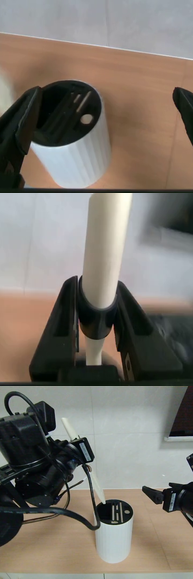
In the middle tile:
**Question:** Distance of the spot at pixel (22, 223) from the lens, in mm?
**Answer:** 500 mm

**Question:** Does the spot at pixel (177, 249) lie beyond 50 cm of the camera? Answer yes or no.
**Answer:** yes

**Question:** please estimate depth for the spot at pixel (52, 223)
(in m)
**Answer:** 0.530 m

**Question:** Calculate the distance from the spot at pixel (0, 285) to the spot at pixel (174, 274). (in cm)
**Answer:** 75.1 cm

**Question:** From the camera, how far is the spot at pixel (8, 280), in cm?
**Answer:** 59.1 cm

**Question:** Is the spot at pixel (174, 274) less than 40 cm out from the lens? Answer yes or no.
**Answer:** no

